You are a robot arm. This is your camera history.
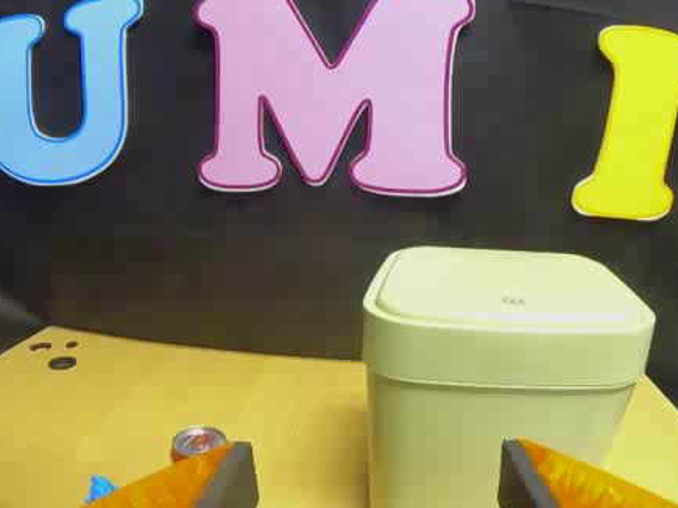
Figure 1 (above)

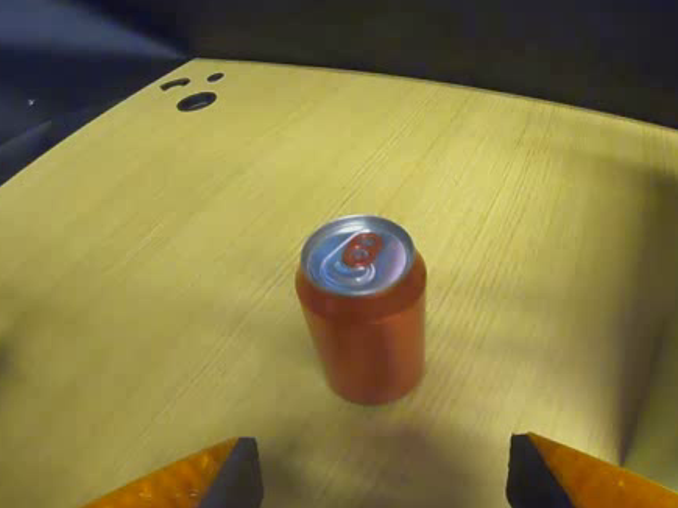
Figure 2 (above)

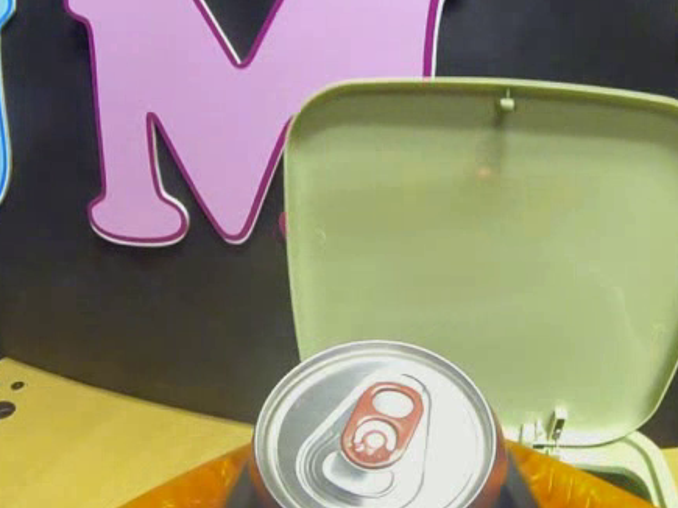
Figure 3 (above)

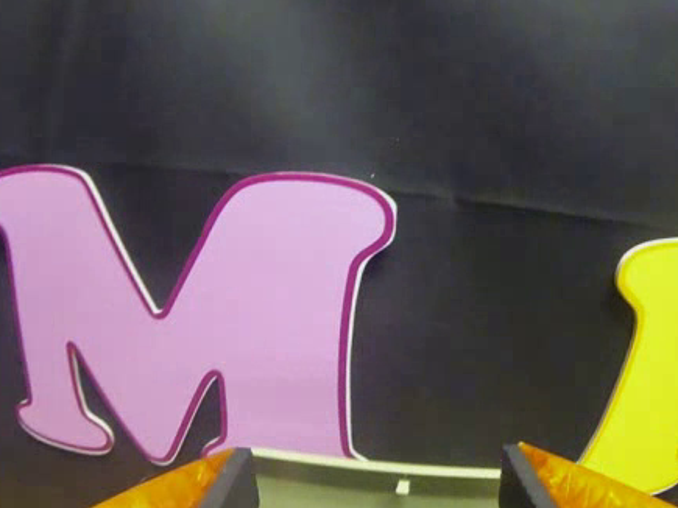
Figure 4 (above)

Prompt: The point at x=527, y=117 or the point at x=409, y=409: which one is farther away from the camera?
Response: The point at x=409, y=409.

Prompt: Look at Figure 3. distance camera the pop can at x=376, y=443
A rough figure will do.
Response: 106 millimeters.

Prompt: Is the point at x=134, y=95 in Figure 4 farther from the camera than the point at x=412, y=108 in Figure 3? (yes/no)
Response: Yes.

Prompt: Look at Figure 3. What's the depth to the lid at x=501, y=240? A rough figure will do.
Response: 201 millimeters.

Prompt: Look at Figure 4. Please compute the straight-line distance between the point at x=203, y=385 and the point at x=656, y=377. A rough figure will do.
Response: 356 millimeters.

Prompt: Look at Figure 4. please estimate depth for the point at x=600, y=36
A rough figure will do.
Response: 289 millimeters.

